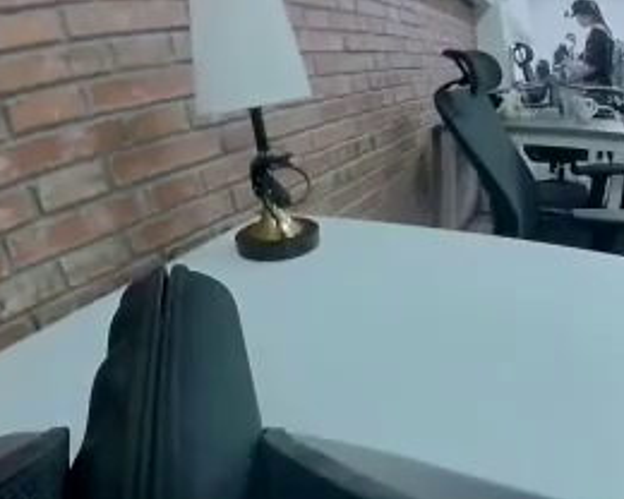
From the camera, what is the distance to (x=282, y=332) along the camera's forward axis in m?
0.360

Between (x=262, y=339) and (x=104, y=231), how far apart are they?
30.8 cm

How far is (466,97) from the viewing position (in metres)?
1.185

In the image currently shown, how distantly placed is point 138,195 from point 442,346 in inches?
18.03

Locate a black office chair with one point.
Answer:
[531,188]

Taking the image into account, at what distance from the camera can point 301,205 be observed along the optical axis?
881 millimetres

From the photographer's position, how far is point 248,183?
72.3cm

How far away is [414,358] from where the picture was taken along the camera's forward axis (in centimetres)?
31.7

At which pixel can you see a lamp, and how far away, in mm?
(250, 65), 404 mm

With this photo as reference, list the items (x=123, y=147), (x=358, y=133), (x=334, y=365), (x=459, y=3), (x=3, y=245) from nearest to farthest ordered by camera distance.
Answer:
(x=334, y=365) < (x=3, y=245) < (x=123, y=147) < (x=358, y=133) < (x=459, y=3)

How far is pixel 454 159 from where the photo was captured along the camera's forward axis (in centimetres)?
166.7

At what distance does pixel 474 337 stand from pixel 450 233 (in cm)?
22.5

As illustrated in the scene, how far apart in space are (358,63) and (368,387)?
39.21 inches

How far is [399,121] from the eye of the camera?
1319 millimetres

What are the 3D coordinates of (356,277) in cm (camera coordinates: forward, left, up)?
(45.0, -5.3, -3.2)

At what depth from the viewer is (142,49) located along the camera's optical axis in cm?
48.3

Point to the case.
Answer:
[174, 351]

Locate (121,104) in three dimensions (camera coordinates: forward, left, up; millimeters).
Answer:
(467, 271, 225)

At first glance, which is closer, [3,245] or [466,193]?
[3,245]

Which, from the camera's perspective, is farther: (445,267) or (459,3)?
(459,3)
